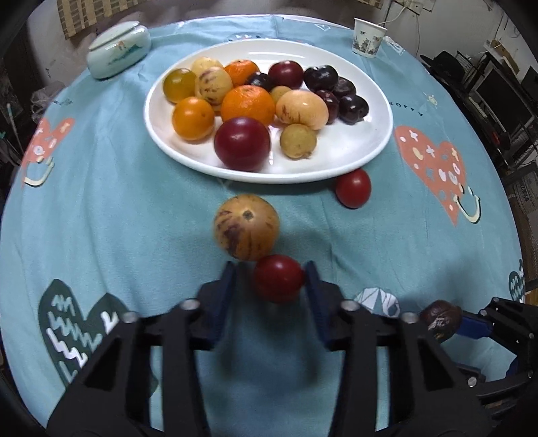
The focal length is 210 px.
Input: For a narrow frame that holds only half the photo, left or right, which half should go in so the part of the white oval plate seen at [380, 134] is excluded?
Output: left
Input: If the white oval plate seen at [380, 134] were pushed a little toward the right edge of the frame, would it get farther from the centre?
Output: yes
